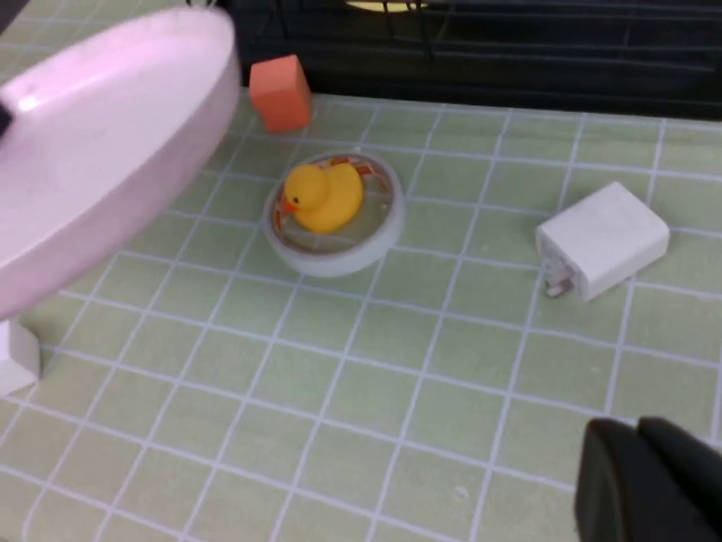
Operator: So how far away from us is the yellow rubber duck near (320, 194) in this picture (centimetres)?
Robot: 41.4 centimetres
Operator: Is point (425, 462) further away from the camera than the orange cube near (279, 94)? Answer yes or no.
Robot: No
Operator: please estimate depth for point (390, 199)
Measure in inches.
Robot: 16.8 inches
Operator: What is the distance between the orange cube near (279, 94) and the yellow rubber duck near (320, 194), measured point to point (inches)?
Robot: 3.9 inches
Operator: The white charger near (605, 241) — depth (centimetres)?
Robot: 36.2 centimetres
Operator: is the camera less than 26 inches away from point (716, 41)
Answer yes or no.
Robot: Yes
